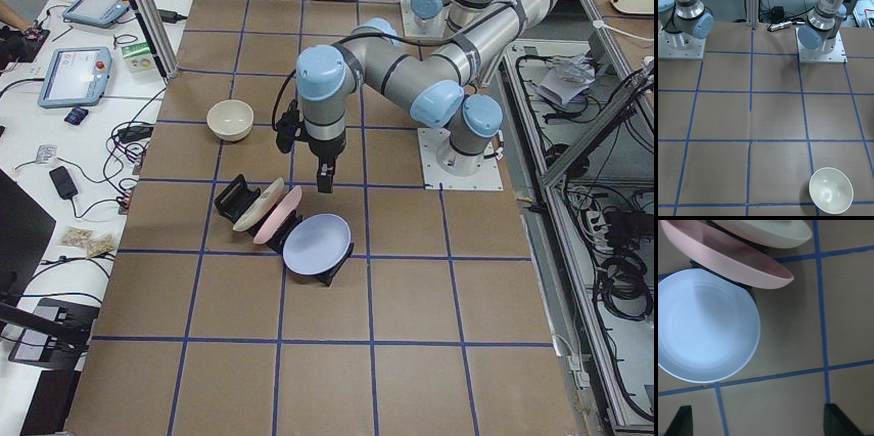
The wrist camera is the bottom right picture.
Query: Are my fingertips within 26 inches of the blue plate at column 700, row 324? (Y/N)
Result: Y.
